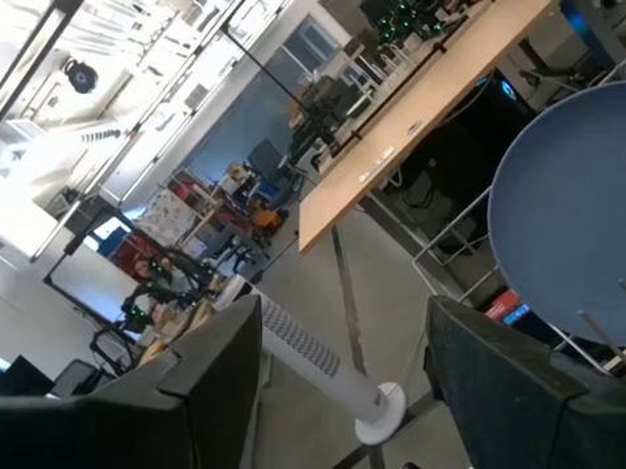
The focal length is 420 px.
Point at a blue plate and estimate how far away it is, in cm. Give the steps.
Location: (607, 186)
Endpoints: (605, 86), (605, 328)
Size in pixels = 328 - 86 = 242 px
Real size ≈ 17.9 cm
Depth = focal length * real size / size in pixels = 420 * 17.9 / 242 = 31.1 cm
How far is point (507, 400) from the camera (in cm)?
7.1
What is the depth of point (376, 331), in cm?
241.3
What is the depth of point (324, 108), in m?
2.704
